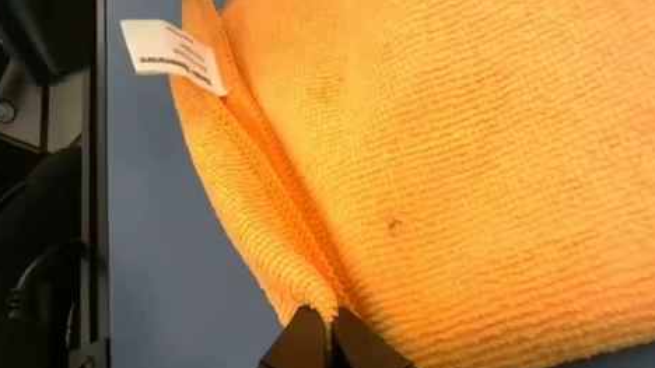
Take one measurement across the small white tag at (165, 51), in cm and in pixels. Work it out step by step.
True size ≈ 3.1 cm
Endpoints: (124, 40), (216, 65)
Size in the image = √((216 - 124)² + (65 - 40)²) = 95 px
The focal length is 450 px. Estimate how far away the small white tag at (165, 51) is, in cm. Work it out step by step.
Distance = focal length · true size / size in the image = 450 · 3.1 / 95 = 14.7 cm
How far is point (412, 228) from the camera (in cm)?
11.1
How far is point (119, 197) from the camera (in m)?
0.20
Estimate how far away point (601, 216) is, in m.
0.09
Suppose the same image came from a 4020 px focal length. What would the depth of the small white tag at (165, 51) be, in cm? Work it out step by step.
Distance = focal length · true size / size in the image = 4020 · 3.1 / 95 = 131.2 cm
